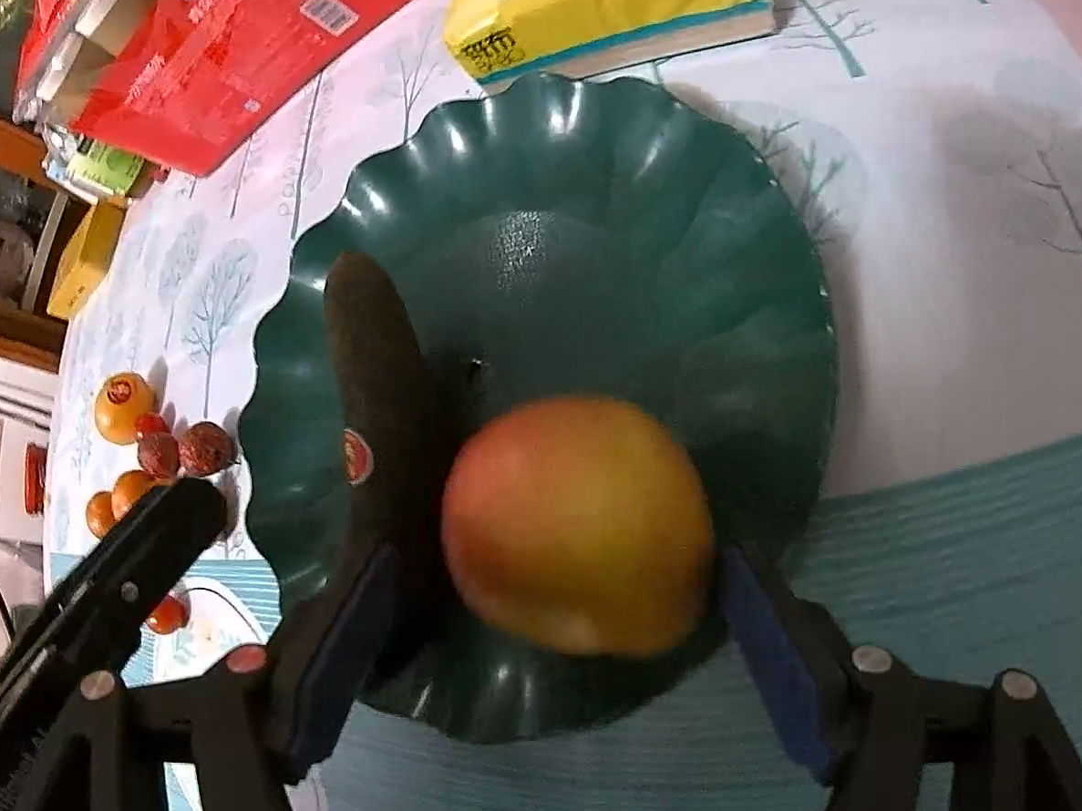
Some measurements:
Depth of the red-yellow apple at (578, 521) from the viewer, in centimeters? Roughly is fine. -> The red-yellow apple at (578, 521) sits about 10 cm away.
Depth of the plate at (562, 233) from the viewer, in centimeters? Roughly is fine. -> The plate at (562, 233) sits about 20 cm away.
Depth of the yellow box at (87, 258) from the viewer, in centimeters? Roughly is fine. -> The yellow box at (87, 258) sits about 49 cm away.
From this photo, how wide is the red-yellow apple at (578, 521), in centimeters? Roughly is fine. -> Approximately 6 cm.
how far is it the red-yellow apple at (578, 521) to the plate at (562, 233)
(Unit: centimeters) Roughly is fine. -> I'd say 12 cm.
